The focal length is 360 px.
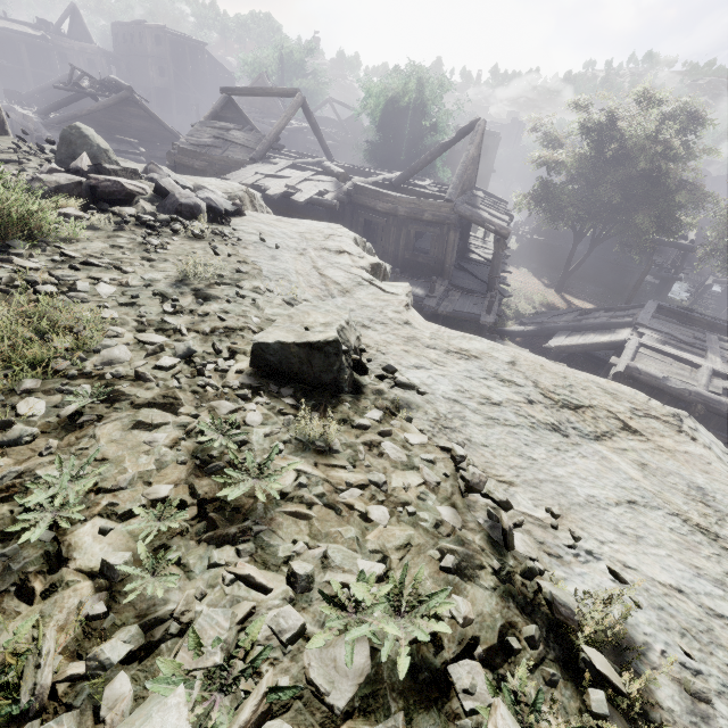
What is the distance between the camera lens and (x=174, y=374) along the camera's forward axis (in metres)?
2.28

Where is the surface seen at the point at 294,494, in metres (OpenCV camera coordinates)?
(-0.34, 0.63, 1.76)

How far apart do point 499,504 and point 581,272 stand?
38207 mm

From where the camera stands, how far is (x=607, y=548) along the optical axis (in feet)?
6.22

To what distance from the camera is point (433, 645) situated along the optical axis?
53.1 inches

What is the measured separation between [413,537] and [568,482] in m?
1.19

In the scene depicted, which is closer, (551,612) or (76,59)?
(551,612)

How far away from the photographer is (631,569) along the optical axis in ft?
5.94

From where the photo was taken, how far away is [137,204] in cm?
529

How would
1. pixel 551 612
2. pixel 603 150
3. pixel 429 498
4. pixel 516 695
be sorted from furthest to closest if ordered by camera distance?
pixel 603 150
pixel 429 498
pixel 551 612
pixel 516 695

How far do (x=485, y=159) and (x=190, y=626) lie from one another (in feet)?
132

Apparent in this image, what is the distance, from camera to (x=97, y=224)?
4336mm

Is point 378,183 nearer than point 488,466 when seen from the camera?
No

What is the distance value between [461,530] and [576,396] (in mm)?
1839

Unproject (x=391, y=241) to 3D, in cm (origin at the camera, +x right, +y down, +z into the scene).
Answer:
(123, -540, 1606)

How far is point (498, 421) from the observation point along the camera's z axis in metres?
2.70

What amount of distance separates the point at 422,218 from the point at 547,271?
2220 centimetres

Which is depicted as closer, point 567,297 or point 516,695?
point 516,695

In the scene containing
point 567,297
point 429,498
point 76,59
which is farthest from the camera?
point 76,59

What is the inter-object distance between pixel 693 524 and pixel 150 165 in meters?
9.23

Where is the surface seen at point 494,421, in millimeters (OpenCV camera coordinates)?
(963, 425, 2691)

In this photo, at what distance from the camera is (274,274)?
14.3 feet

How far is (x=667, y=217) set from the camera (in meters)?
23.0
